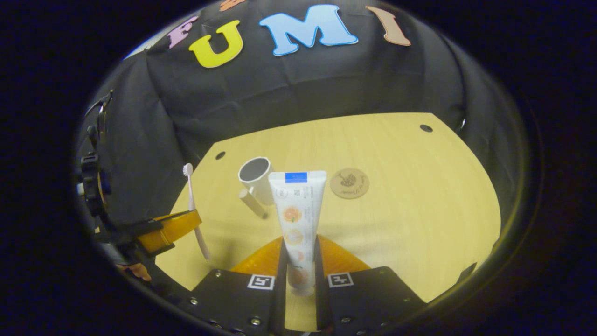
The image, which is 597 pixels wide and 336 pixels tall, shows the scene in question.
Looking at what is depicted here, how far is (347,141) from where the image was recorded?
0.474 m

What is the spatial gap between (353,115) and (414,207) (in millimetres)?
526

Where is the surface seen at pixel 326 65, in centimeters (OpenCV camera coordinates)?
(11.0, -49.3, 45.5)

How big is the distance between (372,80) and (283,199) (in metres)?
0.665

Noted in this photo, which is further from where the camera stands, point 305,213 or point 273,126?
point 273,126

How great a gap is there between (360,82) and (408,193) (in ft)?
1.714

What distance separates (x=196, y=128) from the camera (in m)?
0.739

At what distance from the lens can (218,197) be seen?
0.423 metres

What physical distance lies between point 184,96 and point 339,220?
101.6 centimetres

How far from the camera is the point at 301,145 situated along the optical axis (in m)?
0.517

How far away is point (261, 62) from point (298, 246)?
2.402 ft

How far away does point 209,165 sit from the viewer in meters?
0.591

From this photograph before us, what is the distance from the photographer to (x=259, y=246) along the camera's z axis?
270 mm

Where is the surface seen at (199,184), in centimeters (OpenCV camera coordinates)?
(-40.3, 5.5, 50.8)

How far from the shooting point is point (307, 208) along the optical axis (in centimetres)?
10.1

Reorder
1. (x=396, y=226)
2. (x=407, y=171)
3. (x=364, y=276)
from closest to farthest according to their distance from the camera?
(x=364, y=276)
(x=396, y=226)
(x=407, y=171)

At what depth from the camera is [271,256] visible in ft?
0.324

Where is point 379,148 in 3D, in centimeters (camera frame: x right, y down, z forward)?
(24.7, -8.4, 41.1)

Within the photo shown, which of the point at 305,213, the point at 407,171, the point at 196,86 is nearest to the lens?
the point at 305,213

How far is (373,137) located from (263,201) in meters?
0.414

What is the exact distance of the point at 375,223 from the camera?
0.257 m

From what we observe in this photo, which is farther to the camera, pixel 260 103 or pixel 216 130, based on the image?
pixel 216 130

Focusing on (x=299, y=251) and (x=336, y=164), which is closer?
(x=299, y=251)
